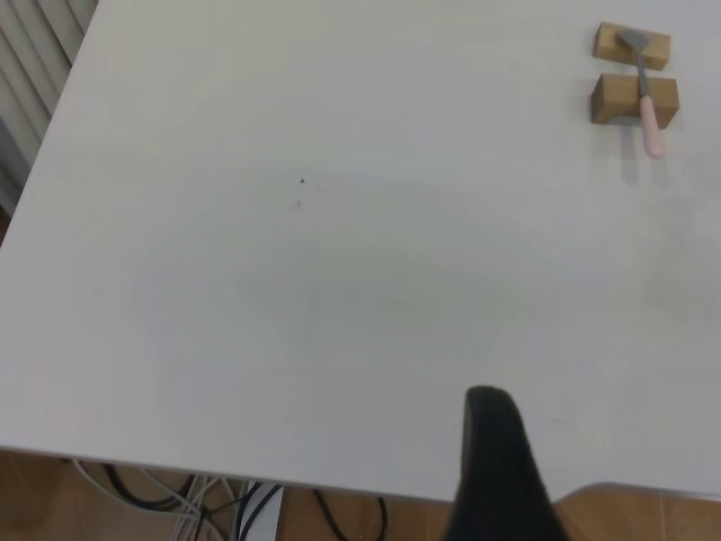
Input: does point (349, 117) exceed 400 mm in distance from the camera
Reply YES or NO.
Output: YES
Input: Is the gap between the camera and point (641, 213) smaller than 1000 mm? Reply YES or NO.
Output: YES
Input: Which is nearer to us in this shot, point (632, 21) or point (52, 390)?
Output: point (52, 390)
